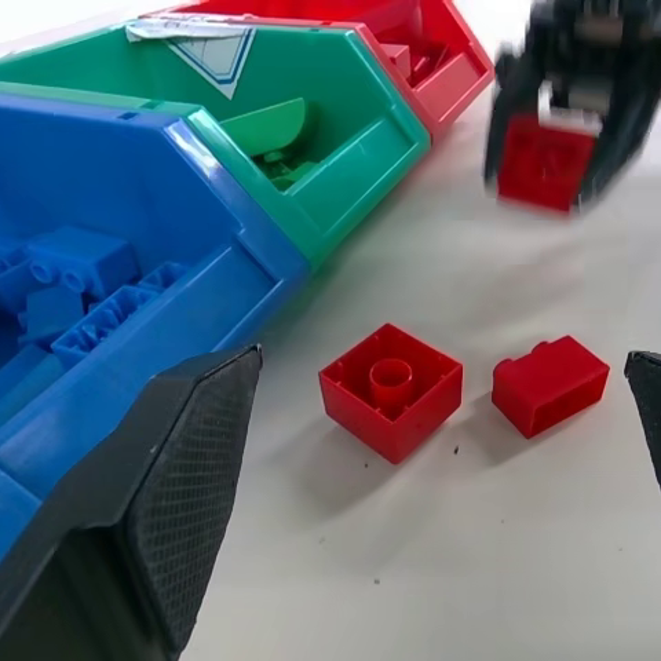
Prompt: How far does the small red studded plastic brick at (540, 389) lie from the point of view of this shot?
1) 0.28 meters
2) 0.17 meters
Response: 2)

Prompt: Wider than 0.04 meters? I mean the small red studded plastic brick at (540, 389).
1) No
2) Yes
Response: 1)

Prompt: Measure longest side of the small red studded plastic brick at (540, 389).
1) 0.04 meters
2) 0.02 meters
Response: 1)

